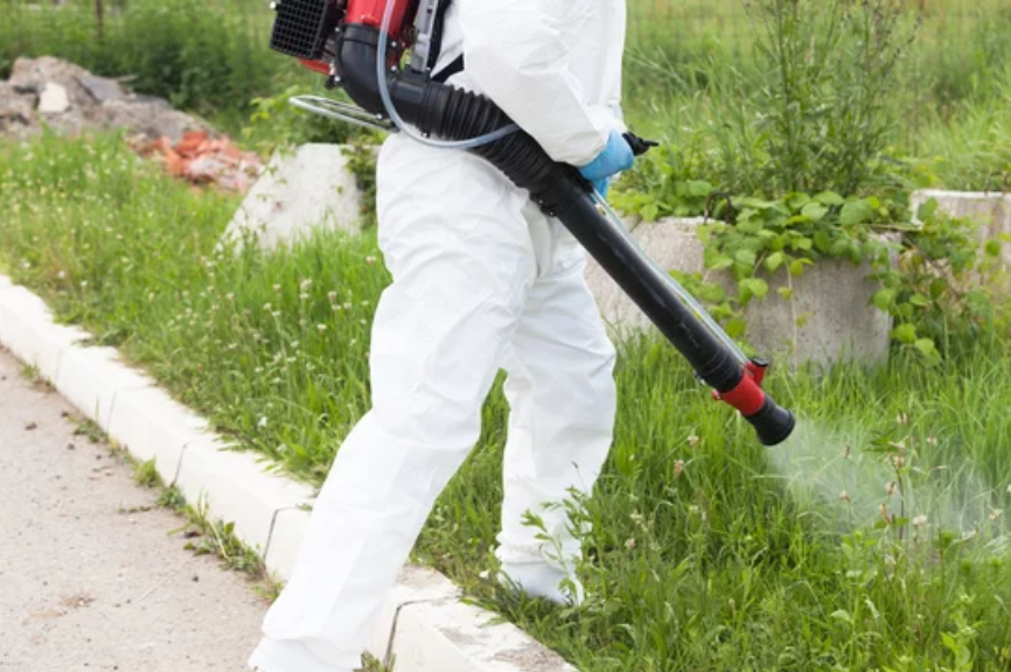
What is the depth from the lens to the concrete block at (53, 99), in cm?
1998.4
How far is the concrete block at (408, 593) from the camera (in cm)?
695.8
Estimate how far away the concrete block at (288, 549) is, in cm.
788.8
